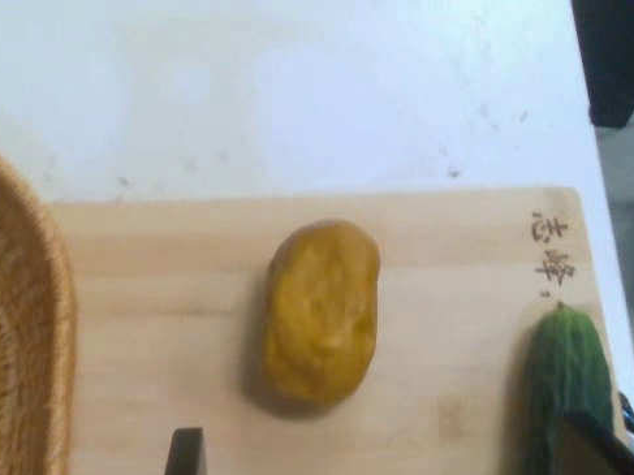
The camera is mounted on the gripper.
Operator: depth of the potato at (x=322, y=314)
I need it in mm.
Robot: 381 millimetres
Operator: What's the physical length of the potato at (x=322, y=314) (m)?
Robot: 0.096 metres
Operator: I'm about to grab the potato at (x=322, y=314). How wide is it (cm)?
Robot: 5.5 centimetres
